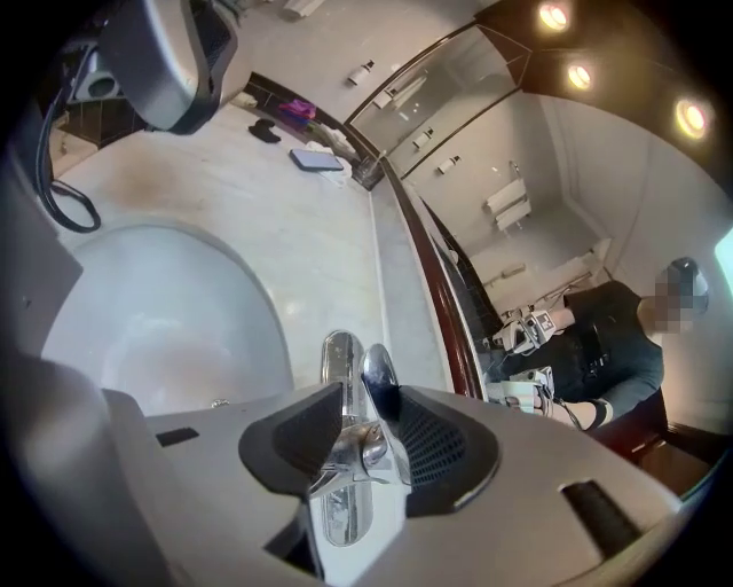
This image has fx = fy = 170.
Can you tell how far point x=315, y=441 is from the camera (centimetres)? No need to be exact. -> 7 cm from the camera.
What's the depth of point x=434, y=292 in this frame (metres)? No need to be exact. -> Point x=434, y=292 sits about 0.25 m away.
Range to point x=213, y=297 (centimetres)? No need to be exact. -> The depth is 14 cm.
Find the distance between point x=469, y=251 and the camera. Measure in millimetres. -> Depth: 1601 mm.
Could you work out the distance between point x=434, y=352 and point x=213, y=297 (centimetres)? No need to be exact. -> approx 27 cm
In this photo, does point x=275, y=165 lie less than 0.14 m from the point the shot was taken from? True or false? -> false
